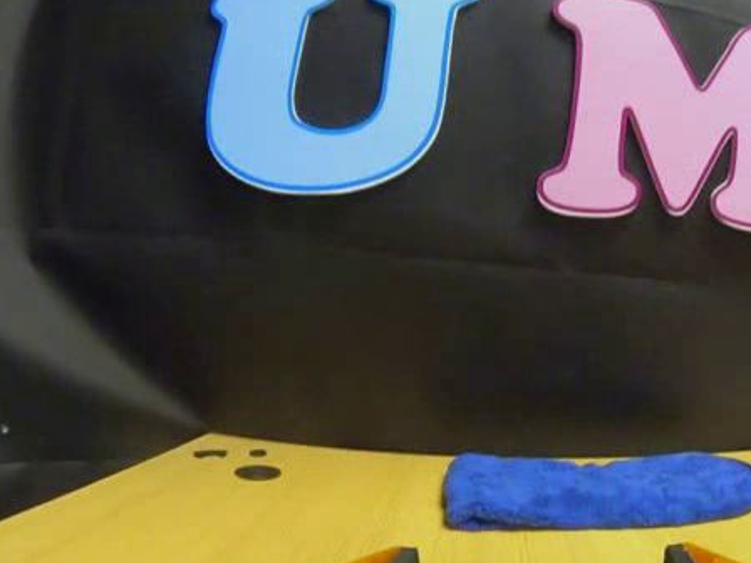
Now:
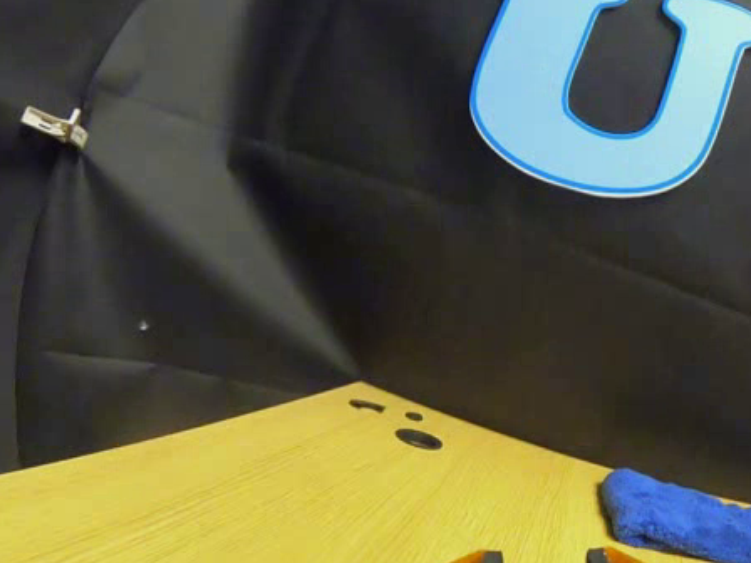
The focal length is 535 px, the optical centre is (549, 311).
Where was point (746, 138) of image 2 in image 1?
[482, 95]
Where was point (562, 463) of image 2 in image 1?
[407, 463]
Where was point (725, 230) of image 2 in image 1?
[484, 191]
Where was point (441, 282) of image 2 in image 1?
[234, 316]
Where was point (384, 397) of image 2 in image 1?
[229, 442]
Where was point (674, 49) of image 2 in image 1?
[387, 29]
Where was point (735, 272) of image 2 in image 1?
[508, 229]
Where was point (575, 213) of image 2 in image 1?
[331, 216]
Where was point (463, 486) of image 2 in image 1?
[299, 506]
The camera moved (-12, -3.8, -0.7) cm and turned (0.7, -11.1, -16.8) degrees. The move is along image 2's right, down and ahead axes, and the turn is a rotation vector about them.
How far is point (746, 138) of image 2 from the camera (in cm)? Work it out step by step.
In image 1: (482, 95)
Lens distortion: too large to triangulate
Depth by eye ≈ 56.4 cm
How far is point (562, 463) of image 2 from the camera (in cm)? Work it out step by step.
In image 1: (407, 463)
Lens distortion: too large to triangulate
Depth by eye ≈ 63.7 cm
